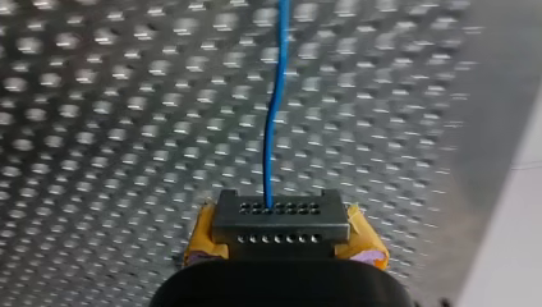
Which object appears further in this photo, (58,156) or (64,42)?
(58,156)

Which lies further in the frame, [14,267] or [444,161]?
[14,267]

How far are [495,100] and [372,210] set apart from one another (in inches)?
4.38

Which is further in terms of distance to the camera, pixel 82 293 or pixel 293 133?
pixel 82 293

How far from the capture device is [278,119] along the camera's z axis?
0.231 metres

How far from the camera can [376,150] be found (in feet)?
0.820

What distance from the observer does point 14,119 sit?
225 millimetres

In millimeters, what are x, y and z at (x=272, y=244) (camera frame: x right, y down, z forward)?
(0, 25, 117)

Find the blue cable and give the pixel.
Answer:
(270, 128)

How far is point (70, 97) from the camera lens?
8.49 inches

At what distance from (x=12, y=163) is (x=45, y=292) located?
168mm

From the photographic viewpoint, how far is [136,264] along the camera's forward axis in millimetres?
330

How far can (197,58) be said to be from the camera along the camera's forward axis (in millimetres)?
202

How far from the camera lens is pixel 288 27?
0.630 ft

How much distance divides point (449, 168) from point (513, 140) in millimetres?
41

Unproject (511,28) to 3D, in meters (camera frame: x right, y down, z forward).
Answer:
(0.122, -0.069, 0.197)

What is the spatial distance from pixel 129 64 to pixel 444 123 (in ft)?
0.609

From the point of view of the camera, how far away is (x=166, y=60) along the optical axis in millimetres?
203

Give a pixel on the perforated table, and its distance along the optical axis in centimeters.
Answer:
[96, 128], 23.0 centimeters
